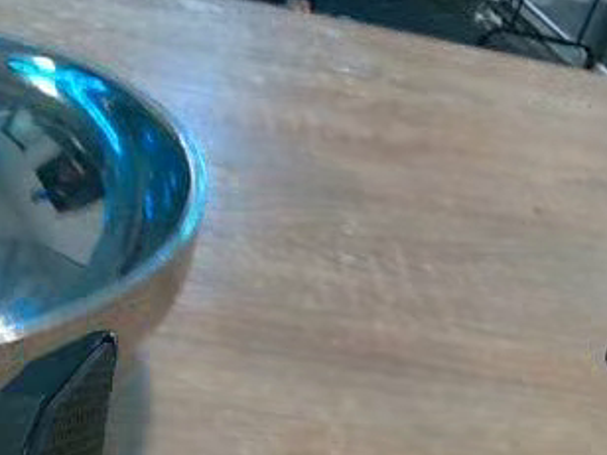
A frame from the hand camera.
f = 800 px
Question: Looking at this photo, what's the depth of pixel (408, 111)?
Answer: 50.2 centimetres.

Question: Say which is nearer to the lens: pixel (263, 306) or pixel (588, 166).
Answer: Pixel (263, 306).

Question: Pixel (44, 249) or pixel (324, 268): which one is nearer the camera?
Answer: Pixel (44, 249).

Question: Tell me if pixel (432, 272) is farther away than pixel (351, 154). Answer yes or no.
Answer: No.

